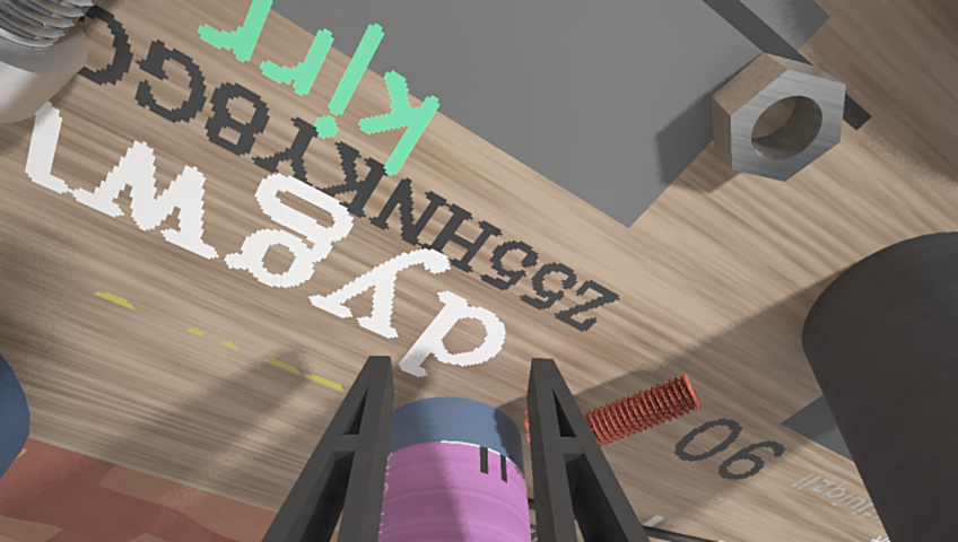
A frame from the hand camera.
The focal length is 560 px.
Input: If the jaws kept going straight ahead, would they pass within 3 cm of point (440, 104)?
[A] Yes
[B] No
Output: [B]
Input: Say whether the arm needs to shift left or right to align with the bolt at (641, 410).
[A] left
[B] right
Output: [B]
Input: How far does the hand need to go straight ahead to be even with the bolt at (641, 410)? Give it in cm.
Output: 1.2 cm
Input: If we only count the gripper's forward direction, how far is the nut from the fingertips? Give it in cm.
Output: 2.4 cm
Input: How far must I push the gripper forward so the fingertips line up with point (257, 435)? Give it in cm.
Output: 2.4 cm
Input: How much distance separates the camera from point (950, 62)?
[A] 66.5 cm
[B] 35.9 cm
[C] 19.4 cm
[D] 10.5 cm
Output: [D]
